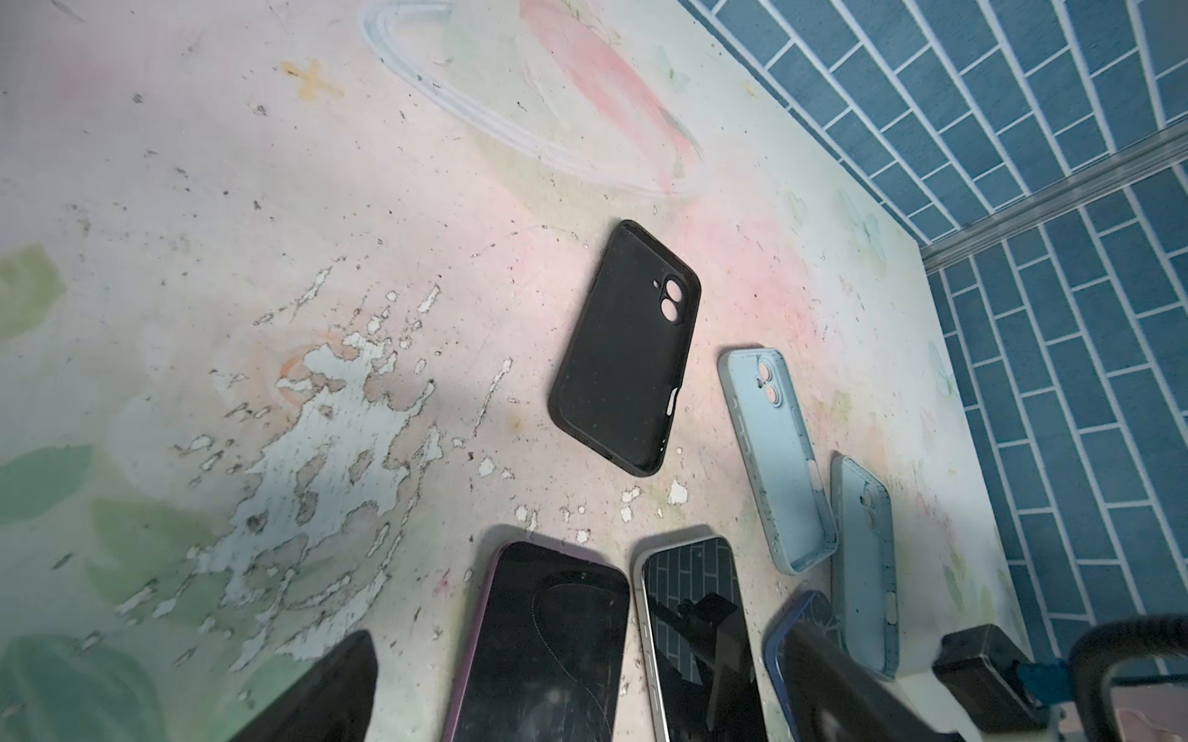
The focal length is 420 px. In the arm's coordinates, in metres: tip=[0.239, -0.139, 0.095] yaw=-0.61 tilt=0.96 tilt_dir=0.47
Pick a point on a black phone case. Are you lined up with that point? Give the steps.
Black phone case: at (620, 375)
Where the gripper would land if lowered vertically: (445, 614)
Error right in the image ~ 0.087 m
Error up in the image ~ 0.112 m
Image right, in the arm's axes = (cos(yaw), sin(yaw)) = (cos(-0.61), sin(-0.61)) = (0.820, -0.573)
Image up, in the arm's axes = (-sin(yaw), cos(yaw)) = (0.573, 0.820)
Move = error right * image right + error up * image up = 0.087 * (0.820, -0.573) + 0.112 * (0.573, 0.820) = (0.136, 0.042) m
Goal = tip + move = (0.239, -0.139) + (0.136, 0.042) = (0.375, -0.097) m
Distance to move = sqrt(0.136**2 + 0.042**2) = 0.142 m
Lined up (within 0.02 m)? 0.142 >= 0.02, so no
